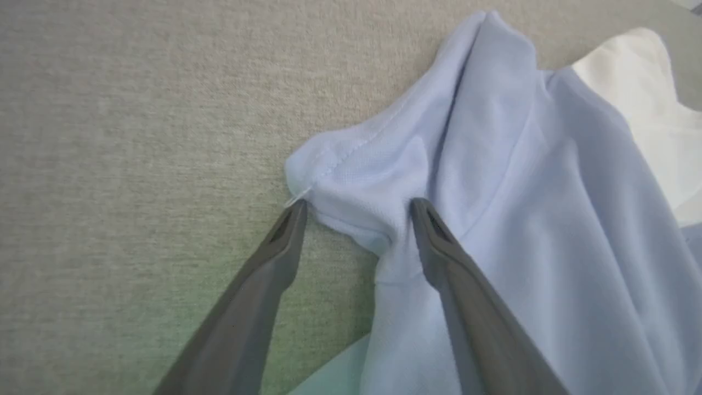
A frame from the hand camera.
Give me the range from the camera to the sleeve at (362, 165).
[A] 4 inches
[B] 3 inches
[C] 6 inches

A

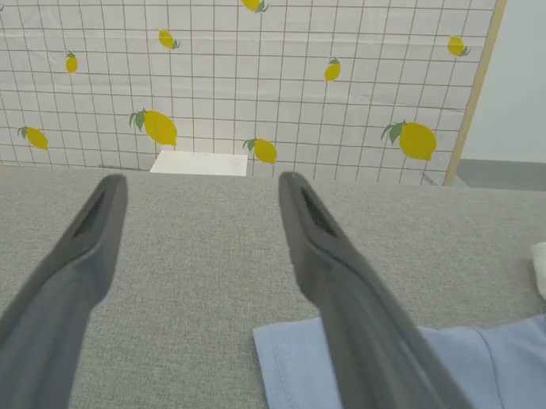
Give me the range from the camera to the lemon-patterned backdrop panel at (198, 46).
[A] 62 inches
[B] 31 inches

B

